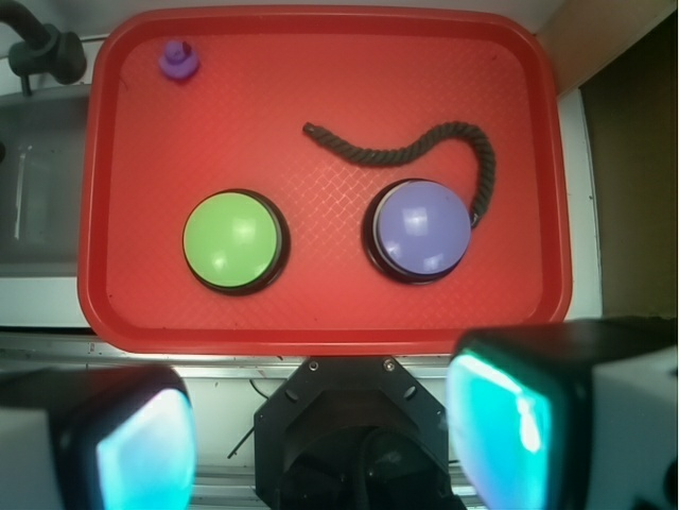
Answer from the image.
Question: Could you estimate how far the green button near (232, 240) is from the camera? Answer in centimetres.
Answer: Approx. 25.6 centimetres.

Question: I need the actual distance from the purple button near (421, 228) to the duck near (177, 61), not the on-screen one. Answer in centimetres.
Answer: Approx. 24.3 centimetres.

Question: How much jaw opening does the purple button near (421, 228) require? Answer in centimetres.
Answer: Approx. 7.4 centimetres.

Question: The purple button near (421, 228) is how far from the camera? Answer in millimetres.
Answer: Approx. 257 millimetres.

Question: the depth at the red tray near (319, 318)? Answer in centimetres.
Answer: Approx. 28.7 centimetres.

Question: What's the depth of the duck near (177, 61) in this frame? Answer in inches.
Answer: Approx. 11.2 inches.

